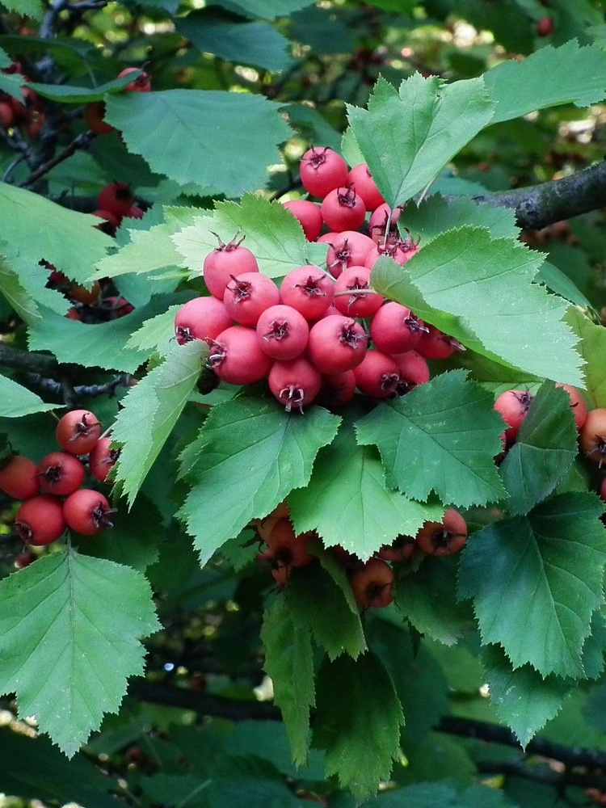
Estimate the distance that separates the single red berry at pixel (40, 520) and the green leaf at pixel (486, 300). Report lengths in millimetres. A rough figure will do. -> Approximately 176 mm
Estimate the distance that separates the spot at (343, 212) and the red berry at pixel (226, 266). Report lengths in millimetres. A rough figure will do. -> Approximately 74 mm
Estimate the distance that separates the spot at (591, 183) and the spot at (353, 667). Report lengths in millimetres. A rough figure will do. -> Approximately 206 mm
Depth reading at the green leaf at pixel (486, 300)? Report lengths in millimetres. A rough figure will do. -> Approximately 378 mm
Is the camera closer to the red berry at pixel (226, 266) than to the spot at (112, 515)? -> Yes
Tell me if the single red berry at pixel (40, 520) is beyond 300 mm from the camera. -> Yes
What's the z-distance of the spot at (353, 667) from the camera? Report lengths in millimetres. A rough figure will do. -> Approximately 461 mm
